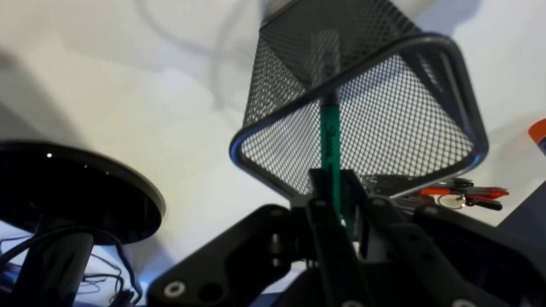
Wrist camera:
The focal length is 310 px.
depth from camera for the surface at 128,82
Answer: roughly 9.4 inches
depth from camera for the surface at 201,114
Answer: roughly 10.5 inches
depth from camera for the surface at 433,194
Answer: roughly 14.7 inches
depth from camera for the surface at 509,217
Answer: roughly 19.3 inches
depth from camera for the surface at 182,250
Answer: roughly 19.3 inches
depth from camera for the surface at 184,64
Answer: roughly 9.0 inches
